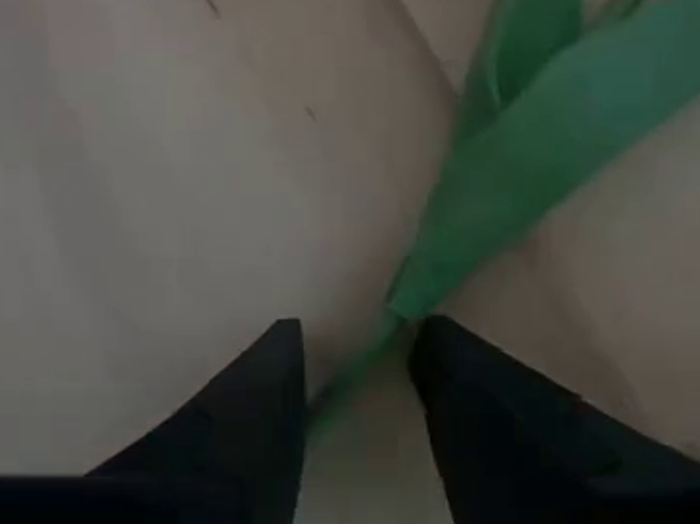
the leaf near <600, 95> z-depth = 10.2cm
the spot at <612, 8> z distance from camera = 10.5cm
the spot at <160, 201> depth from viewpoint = 10.8cm
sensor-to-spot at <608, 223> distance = 10.4cm
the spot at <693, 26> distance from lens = 10.2cm
